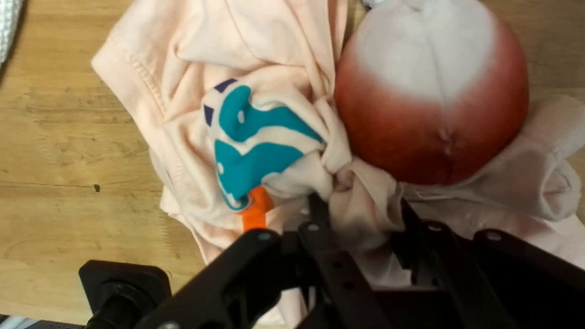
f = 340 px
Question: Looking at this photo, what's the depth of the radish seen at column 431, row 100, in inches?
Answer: 5.5 in.

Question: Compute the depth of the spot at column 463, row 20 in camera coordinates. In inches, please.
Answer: 5.3 in.

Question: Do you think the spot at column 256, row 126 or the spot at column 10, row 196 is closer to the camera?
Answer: The spot at column 256, row 126.

